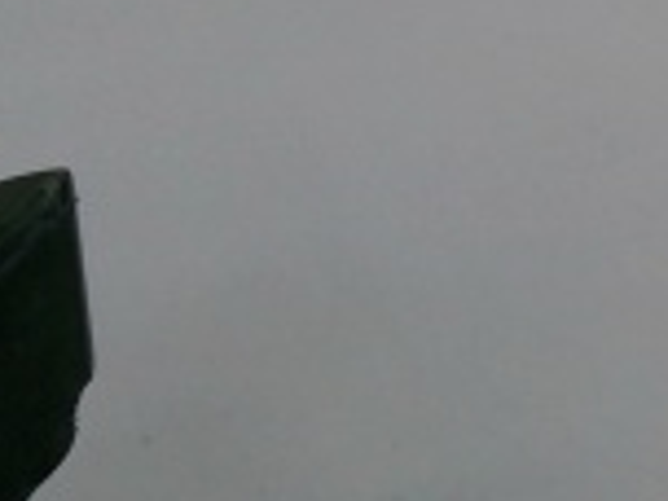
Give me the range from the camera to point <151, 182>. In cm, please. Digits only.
25.2
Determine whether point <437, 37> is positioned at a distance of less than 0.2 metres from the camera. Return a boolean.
False
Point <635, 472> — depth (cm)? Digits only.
19.6
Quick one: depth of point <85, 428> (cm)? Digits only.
20.3
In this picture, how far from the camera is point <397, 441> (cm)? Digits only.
20.1
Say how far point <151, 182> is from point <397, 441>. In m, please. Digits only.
0.098
